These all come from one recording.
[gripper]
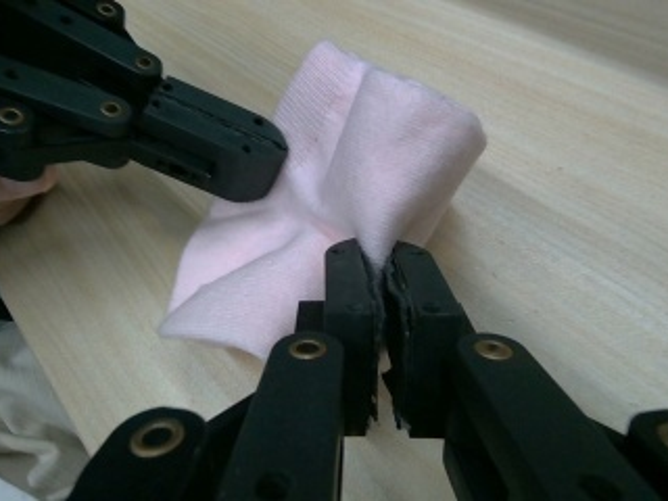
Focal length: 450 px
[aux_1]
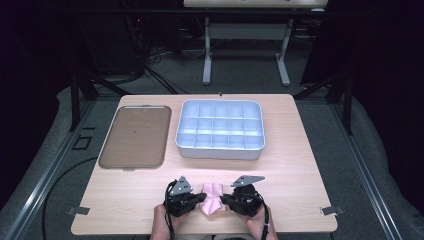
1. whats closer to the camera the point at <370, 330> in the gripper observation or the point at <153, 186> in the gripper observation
The point at <370, 330> in the gripper observation is nearer.
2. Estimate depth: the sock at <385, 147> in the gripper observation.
The sock at <385, 147> in the gripper observation sits about 9.2cm away.
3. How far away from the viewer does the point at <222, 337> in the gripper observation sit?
Maybe 9.6cm.
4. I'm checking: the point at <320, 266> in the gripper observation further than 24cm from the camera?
No
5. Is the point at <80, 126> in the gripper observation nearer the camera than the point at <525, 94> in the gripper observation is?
Yes
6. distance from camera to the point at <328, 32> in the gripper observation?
The point at <328, 32> in the gripper observation sits about 19.5cm away.
